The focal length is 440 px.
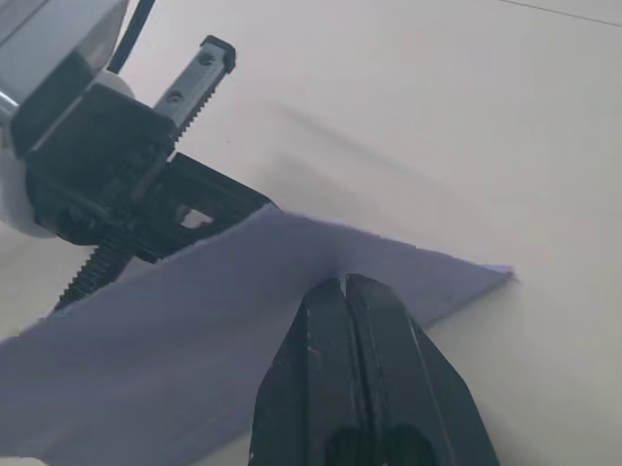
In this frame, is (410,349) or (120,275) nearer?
(410,349)

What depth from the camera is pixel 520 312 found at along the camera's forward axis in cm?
14.5

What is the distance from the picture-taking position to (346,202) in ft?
0.65

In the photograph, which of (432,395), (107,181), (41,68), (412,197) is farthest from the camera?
(412,197)

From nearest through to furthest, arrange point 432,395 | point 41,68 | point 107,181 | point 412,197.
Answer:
point 432,395
point 41,68
point 107,181
point 412,197

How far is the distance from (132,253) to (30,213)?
3.5 cm

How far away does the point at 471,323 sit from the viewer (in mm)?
145

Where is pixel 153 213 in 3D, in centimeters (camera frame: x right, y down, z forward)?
(-4.9, -0.6, 13.8)

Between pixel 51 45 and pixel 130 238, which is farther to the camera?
pixel 130 238

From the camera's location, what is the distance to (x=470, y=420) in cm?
6.0

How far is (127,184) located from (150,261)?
0.02 meters

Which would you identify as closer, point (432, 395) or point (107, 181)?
point (432, 395)

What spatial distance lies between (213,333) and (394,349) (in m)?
0.04

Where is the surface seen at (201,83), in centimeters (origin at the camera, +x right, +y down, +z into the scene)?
(-3.4, -4.6, 13.8)

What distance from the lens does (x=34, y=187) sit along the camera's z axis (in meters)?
0.13

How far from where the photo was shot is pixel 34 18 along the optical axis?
82 mm

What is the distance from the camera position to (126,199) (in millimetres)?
129

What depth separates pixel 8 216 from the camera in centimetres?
13.2

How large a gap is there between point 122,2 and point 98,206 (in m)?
0.06

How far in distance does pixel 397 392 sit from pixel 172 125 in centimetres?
10.5

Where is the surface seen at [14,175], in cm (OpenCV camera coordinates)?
(-8.4, -1.6, 12.3)

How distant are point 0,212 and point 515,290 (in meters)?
0.17

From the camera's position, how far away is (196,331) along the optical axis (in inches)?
3.49
